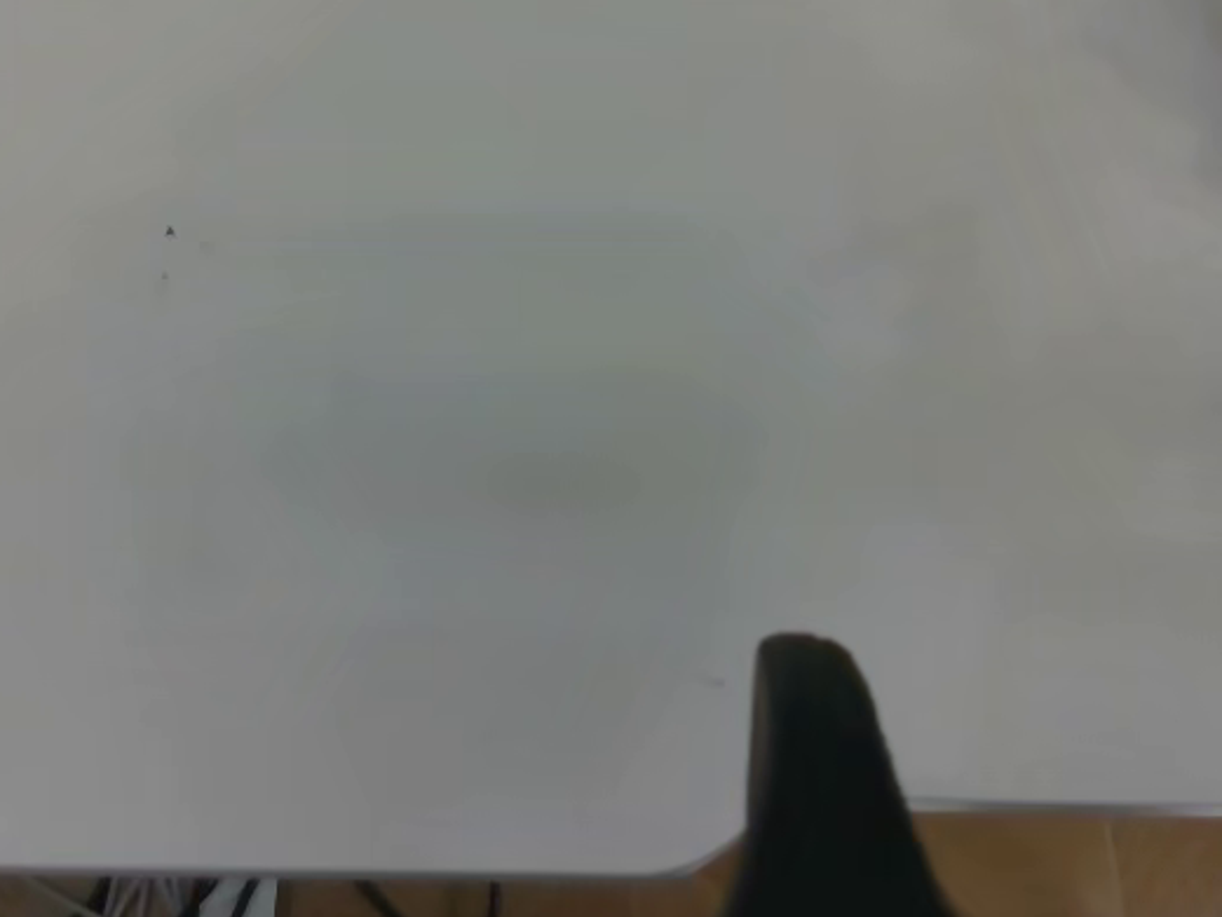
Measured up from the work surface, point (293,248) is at 0 mm.
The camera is 470 mm above the work surface.
